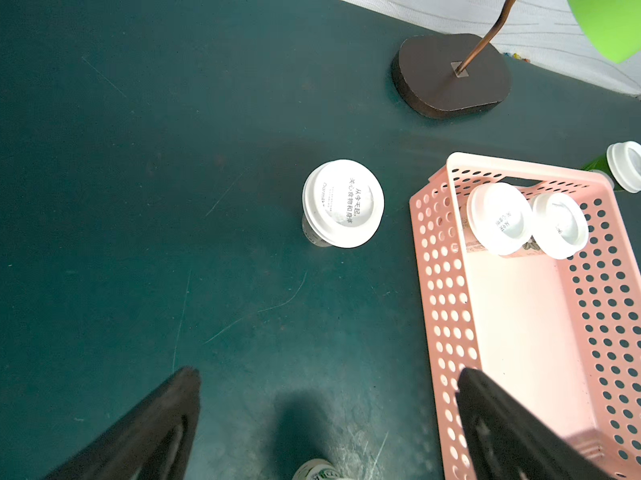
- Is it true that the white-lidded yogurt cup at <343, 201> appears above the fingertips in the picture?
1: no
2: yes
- 2: yes
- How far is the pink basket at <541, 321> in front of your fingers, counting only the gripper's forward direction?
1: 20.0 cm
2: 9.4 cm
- 1: 20.0 cm
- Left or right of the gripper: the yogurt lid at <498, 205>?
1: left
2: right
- 2: right
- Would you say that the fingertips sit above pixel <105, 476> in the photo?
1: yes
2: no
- 1: yes
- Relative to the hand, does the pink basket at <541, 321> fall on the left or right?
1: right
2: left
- 1: right
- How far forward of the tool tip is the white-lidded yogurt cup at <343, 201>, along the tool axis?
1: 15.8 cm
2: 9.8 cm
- 1: 15.8 cm
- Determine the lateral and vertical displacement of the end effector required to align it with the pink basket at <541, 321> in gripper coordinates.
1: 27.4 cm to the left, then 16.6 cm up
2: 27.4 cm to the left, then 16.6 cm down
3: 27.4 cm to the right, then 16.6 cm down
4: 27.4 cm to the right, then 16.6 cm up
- 3: 27.4 cm to the right, then 16.6 cm down
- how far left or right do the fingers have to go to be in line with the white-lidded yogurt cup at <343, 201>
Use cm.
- 1.2 cm to the right.
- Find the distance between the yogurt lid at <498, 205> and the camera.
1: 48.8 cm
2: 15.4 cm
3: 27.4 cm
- 3: 27.4 cm
